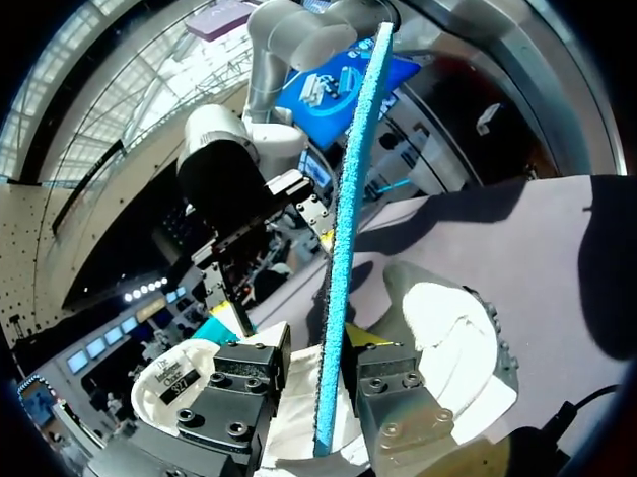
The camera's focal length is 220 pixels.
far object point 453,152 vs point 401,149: point 401,149
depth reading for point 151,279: 4.2 m
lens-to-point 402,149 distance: 2.3 m
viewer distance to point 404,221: 0.5 m
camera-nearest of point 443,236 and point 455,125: point 443,236
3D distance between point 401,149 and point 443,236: 2.5 m
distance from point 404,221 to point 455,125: 1.5 m
